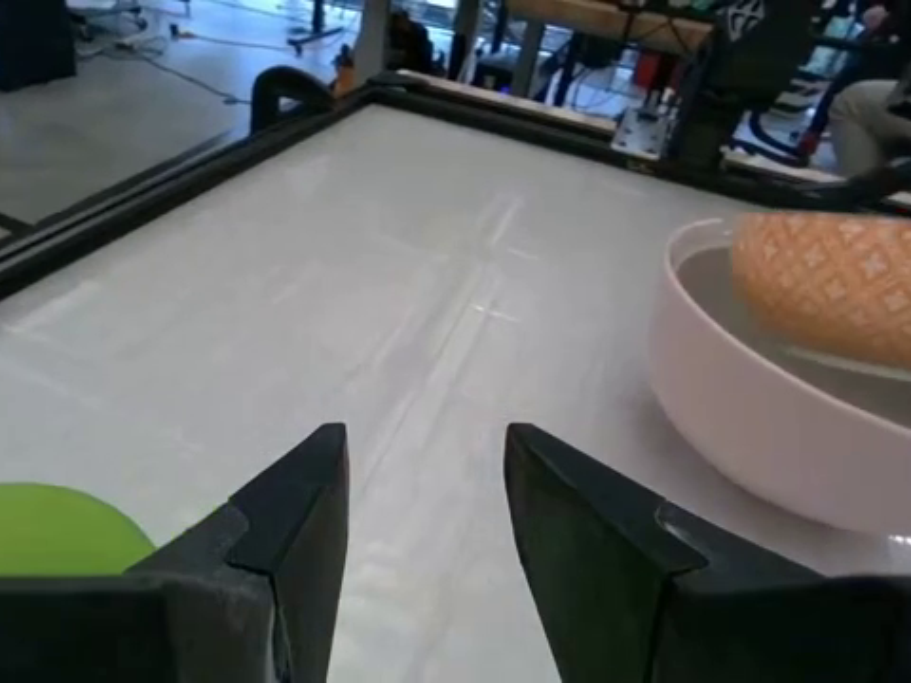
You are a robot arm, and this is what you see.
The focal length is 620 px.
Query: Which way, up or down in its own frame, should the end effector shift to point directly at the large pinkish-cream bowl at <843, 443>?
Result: down
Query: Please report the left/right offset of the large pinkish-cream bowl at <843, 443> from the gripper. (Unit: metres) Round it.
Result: 0.17 to the right
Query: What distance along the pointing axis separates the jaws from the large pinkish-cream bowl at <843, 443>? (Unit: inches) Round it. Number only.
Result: 5
